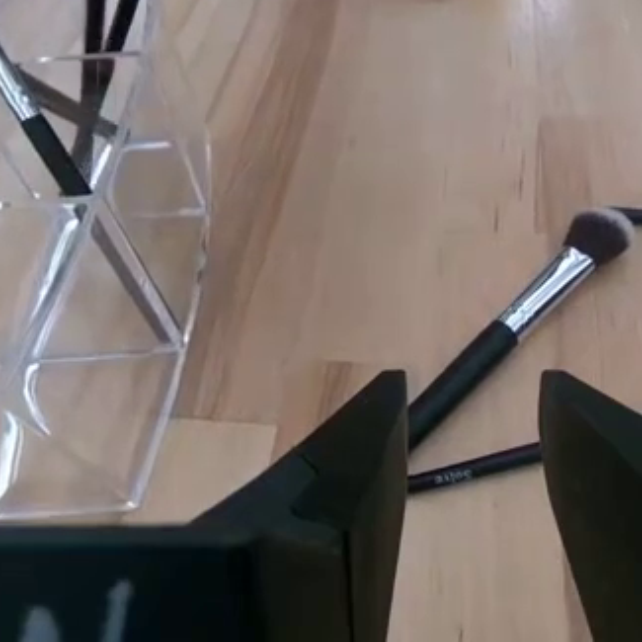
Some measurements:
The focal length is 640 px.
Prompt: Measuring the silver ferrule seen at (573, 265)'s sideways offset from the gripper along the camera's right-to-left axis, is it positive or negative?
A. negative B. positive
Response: A

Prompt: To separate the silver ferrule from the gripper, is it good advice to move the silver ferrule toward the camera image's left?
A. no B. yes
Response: A

